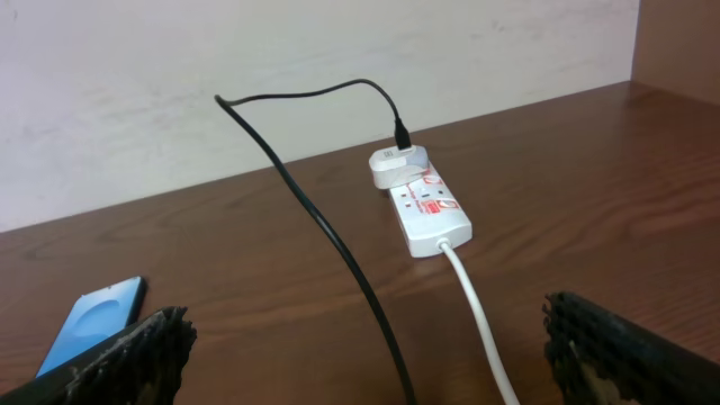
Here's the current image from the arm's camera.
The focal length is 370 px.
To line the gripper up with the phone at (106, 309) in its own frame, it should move 25.9 centimeters left and 18.6 centimeters down.
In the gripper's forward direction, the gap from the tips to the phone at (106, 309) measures 21.9 centimeters.
